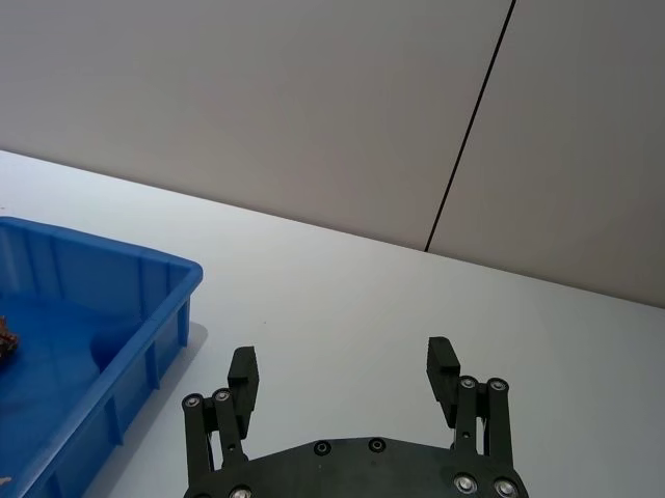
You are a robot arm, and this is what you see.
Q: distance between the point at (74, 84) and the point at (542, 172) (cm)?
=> Roughly 61.8 centimeters.
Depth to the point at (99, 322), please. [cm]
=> Estimated at 34.6 centimeters.
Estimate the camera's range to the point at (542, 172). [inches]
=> 19.9 inches from the camera.
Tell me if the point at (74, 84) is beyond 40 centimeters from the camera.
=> yes
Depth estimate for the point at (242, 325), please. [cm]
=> 38.6 centimeters from the camera.
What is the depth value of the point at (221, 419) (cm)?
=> That's 14.2 centimeters.
